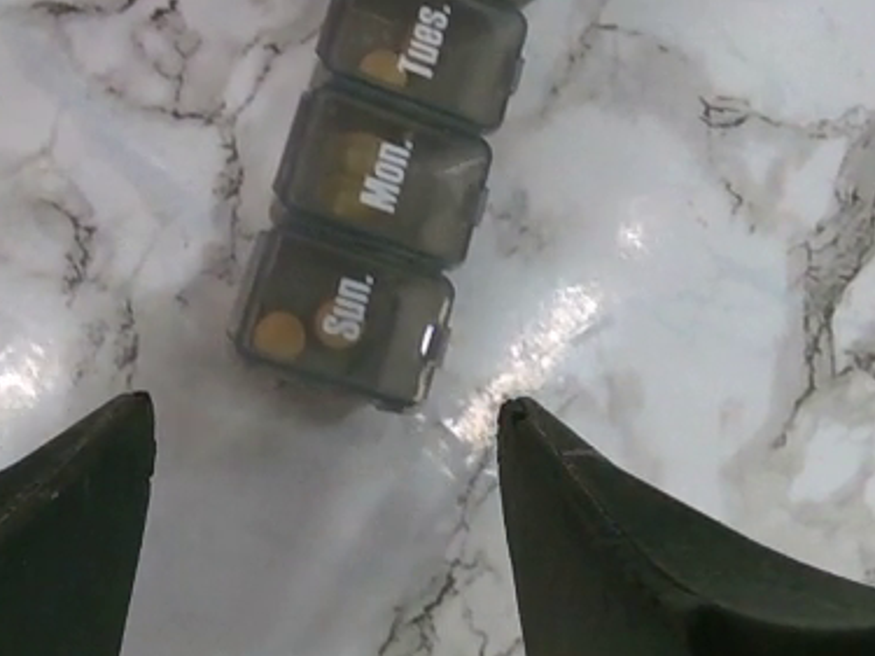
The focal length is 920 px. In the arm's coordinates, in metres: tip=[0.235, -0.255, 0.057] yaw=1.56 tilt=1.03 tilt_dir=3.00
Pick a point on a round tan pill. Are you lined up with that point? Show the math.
Round tan pill: at (278, 335)
Where the gripper would land if it went straight down: (289, 427)
Gap right in the image: about -0.005 m
Gap up in the image: about 0.016 m
Image right, in the arm's axes = (cos(yaw), sin(yaw)) = (cos(1.56), sin(1.56)) = (0.011, 1.000)
Image up, in the arm's axes = (-sin(yaw), cos(yaw)) = (-1.000, 0.011)
Move = gap right * image right + gap up * image up = -0.005 * (0.011, 1.000) + 0.016 * (-1.000, 0.011) = (-0.016, -0.005) m
Target = tip + move = (0.235, -0.255) + (-0.016, -0.005) = (0.219, -0.260) m
Distance to move = sqrt((-0.016)^2 + (-0.005)^2) = 0.017 m
Lined up (within 0.02 m)? 0.017 < 0.02, so yes
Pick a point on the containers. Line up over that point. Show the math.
Containers: at (418, 64)
Where the gripper would land if it went straight down: (289, 427)
Gap right in the image: about 0.021 m
Gap up in the image: about 0.070 m
Image right, in the arm's axes = (cos(yaw), sin(yaw)) = (cos(1.56), sin(1.56)) = (0.011, 1.000)
Image up, in the arm's axes = (-sin(yaw), cos(yaw)) = (-1.000, 0.011)
Move = gap right * image right + gap up * image up = 0.021 * (0.011, 1.000) + 0.070 * (-1.000, 0.011) = (-0.070, 0.022) m
Target = tip + move = (0.235, -0.255) + (-0.070, 0.022) = (0.165, -0.233) m
Distance to move = sqrt((-0.070)^2 + 0.022^2) = 0.073 m
Lined up to begin with (within 0.02 m)? 0.073 >= 0.02, so no
